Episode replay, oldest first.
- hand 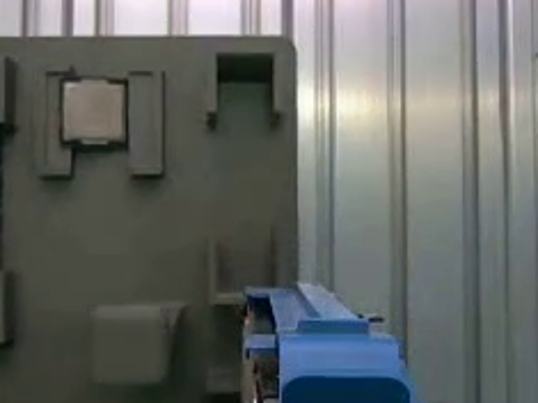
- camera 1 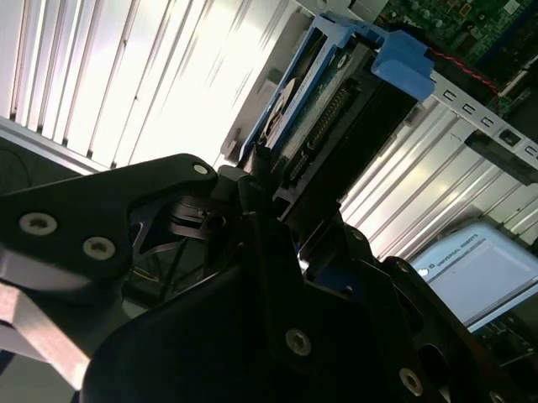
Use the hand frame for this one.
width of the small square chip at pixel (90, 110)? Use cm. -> 3.3
